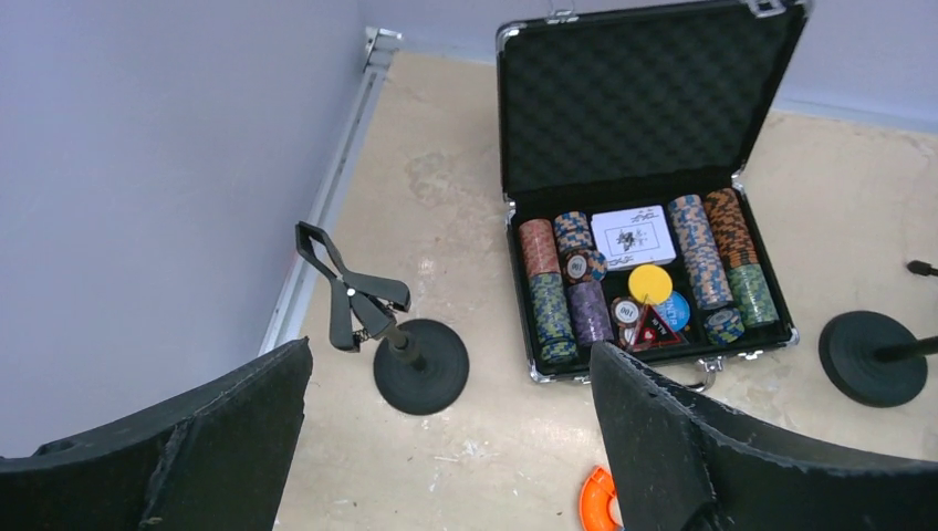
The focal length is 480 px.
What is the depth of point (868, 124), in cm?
65.6
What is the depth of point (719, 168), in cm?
58.5
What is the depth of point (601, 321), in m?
0.52
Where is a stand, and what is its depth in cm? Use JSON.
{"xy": [435, 367], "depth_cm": 53.9}
